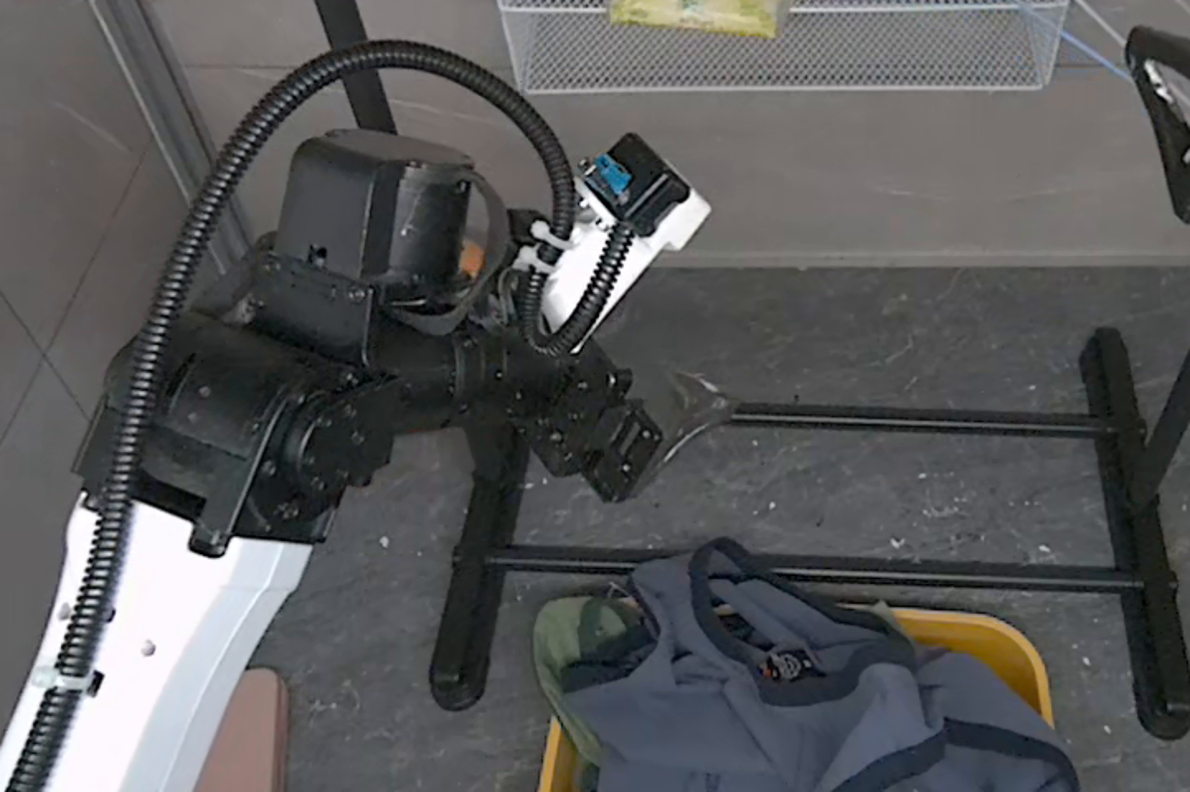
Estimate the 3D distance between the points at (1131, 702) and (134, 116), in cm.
98.7
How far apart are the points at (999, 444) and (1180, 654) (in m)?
0.245
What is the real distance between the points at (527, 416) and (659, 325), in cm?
66.0
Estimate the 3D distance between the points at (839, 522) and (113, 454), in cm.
71.7
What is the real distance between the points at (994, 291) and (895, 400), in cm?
17.6
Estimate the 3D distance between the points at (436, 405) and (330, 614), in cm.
57.9
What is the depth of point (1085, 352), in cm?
115.5
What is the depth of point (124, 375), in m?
0.402
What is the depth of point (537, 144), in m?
0.482
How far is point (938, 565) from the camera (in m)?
1.025
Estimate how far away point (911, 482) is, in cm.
107.0
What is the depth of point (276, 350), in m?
0.413
